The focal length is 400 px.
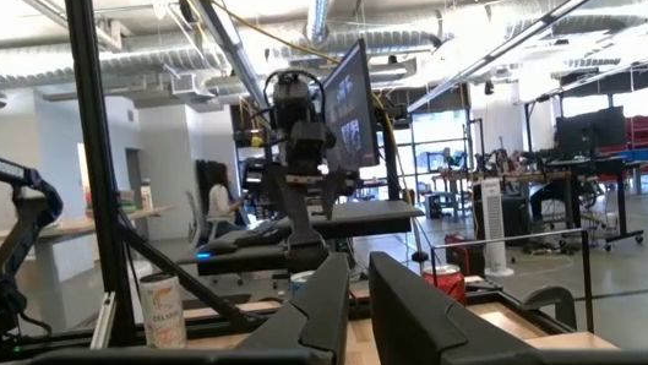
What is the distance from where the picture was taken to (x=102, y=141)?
714mm

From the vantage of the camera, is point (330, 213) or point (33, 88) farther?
point (33, 88)

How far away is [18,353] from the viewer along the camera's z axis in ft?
2.398

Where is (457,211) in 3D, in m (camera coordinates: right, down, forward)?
(1.676, 0.365, 4.954)

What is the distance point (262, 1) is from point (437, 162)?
297.2cm

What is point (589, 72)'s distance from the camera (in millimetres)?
5141

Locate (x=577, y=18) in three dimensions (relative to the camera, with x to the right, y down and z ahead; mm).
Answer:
(2768, -1781, 4353)

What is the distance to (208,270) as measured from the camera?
120.6 cm

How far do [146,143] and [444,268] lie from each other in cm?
561.4

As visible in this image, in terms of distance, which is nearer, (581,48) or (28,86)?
(28,86)

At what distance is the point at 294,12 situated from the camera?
4.110 metres

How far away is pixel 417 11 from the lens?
4.359 metres

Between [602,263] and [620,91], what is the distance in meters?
2.878

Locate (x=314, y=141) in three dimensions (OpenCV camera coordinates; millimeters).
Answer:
(-14, -60, 595)

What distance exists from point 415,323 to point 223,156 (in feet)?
18.442

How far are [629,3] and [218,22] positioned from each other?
4.216 metres

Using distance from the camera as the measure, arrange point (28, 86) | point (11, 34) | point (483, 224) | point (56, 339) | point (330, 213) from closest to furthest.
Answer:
point (330, 213) → point (56, 339) → point (483, 224) → point (11, 34) → point (28, 86)

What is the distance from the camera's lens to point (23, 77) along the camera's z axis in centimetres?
420.2

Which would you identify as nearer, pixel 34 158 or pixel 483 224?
pixel 483 224

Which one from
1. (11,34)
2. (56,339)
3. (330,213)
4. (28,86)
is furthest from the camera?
(28,86)

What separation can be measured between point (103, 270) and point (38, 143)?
488.6 cm

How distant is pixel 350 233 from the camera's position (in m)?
1.182

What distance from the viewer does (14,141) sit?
4.595 metres
